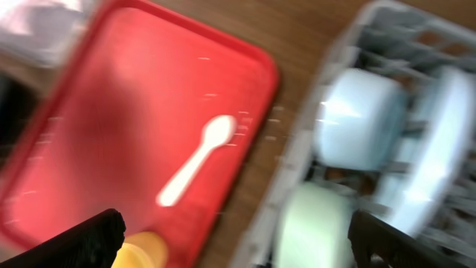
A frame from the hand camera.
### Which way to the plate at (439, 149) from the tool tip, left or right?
right

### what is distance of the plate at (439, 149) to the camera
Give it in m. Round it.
~0.16 m

